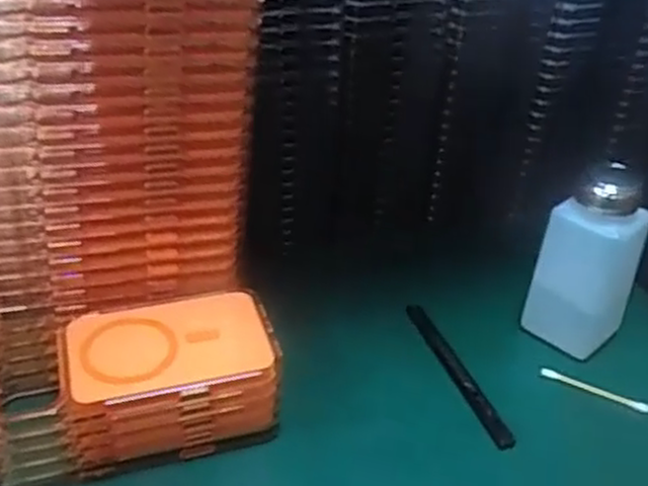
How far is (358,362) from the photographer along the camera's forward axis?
0.513 m

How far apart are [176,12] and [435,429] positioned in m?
0.290

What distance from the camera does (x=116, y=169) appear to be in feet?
1.652

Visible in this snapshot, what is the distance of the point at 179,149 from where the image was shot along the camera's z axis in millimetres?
450

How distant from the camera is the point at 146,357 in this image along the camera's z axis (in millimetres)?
447

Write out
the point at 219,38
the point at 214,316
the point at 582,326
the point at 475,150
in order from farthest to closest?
the point at 475,150 → the point at 582,326 → the point at 214,316 → the point at 219,38

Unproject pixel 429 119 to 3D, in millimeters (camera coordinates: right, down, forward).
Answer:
(83, -97, 615)

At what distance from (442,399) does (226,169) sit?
200 millimetres

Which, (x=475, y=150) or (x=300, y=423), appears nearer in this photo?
(x=300, y=423)

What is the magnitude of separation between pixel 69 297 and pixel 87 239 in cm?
3.8

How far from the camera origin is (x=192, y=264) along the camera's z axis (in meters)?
0.493

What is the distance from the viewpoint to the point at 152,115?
431 mm

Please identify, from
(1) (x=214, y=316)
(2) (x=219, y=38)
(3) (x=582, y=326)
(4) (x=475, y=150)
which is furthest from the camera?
(4) (x=475, y=150)

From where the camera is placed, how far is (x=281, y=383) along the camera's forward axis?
0.488m

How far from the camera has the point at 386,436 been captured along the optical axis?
486mm

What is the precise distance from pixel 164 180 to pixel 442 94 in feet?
0.826

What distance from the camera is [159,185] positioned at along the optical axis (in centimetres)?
45.9

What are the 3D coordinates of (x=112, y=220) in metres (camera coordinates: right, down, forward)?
(-0.138, -0.015, 0.509)

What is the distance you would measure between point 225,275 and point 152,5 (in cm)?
17.9

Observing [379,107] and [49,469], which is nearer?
[49,469]

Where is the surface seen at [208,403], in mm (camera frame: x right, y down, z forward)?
(-66, 91, 442)

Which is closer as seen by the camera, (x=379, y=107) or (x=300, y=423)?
(x=300, y=423)

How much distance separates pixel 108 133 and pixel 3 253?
10.1 centimetres
